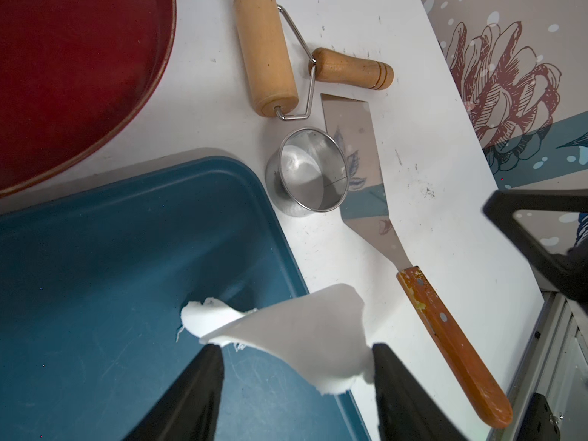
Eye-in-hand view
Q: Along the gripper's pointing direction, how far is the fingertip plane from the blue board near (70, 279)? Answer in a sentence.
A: The blue board near (70, 279) lies ahead of the gripper tips, along the gripper axis, by 2.1 inches.
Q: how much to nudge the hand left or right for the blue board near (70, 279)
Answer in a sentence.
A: Measured left/right from the fingertips, the blue board near (70, 279) sits 5.2 inches left.
